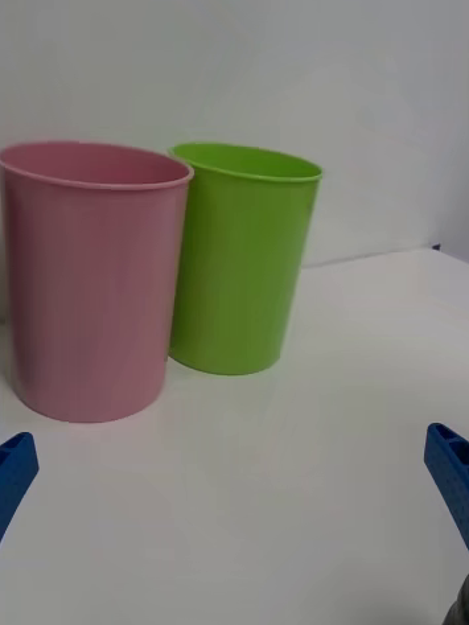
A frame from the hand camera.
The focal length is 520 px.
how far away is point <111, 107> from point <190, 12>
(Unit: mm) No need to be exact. 142
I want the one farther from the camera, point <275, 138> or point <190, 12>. point <275, 138>
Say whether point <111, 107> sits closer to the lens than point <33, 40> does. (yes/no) No
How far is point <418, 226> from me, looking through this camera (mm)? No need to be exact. 1057
